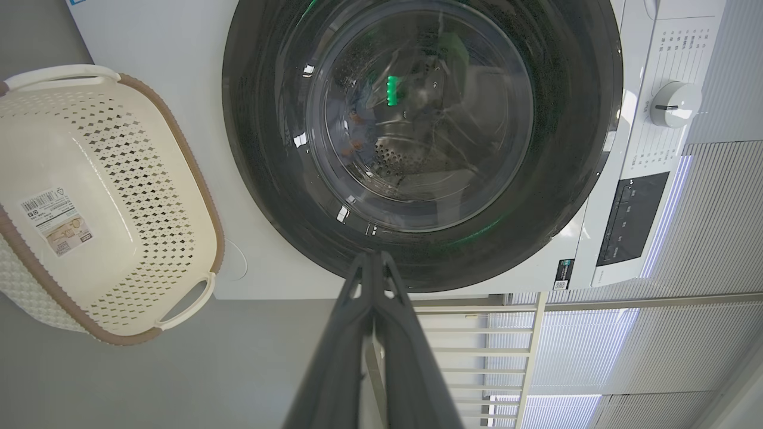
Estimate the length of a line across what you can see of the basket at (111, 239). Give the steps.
Real span ≈ 28.6 cm
Edges: (111, 70), (111, 343)
Span in the image = 343 - 70 = 273 px
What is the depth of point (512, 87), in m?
0.349
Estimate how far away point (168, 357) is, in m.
0.484
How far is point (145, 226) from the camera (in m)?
0.440
